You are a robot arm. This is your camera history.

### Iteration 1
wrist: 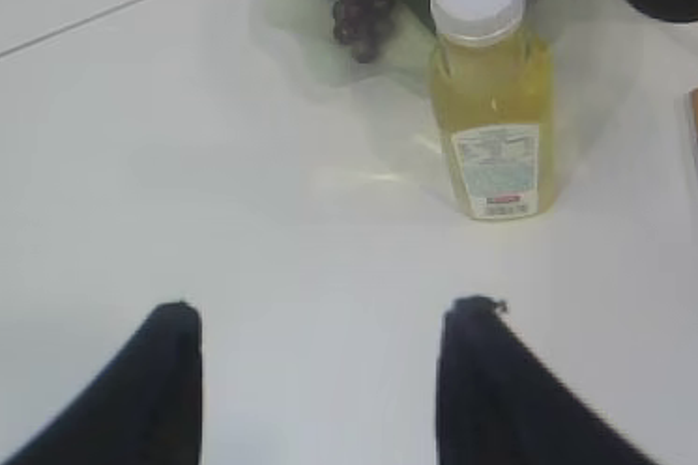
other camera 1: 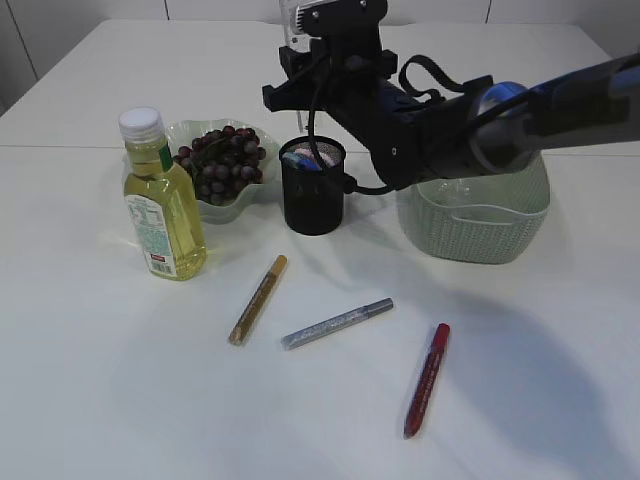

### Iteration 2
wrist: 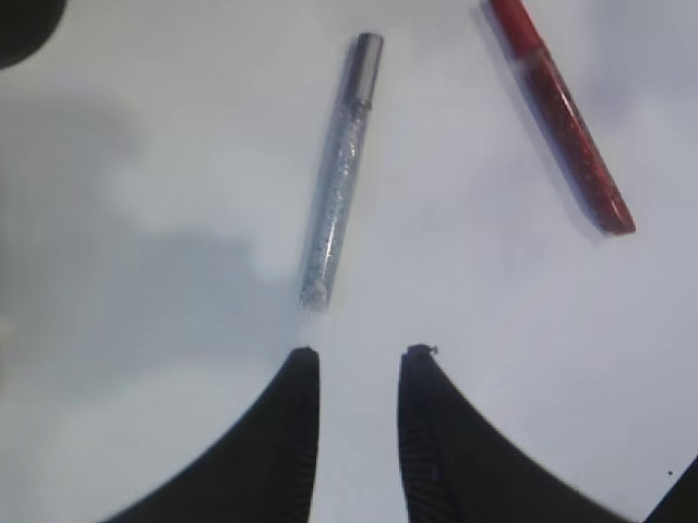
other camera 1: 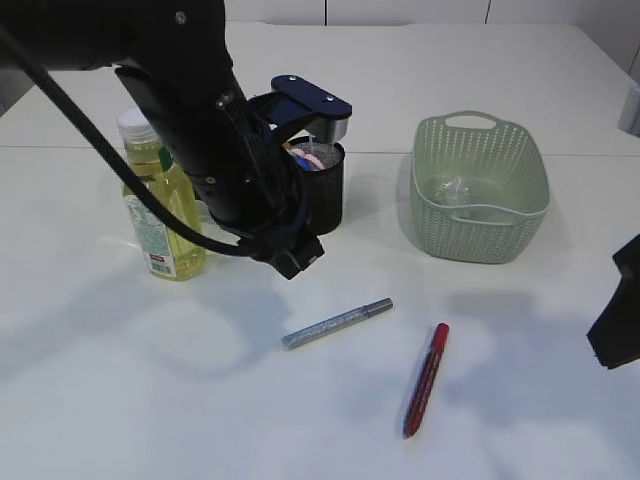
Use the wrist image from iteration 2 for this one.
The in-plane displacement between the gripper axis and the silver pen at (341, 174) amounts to 0.3 in left and 0.5 in up.
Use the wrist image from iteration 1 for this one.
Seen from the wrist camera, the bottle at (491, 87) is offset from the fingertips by 3.4 in right.
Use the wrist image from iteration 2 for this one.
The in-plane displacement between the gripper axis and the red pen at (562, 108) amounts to 3.7 in right and 1.7 in up.
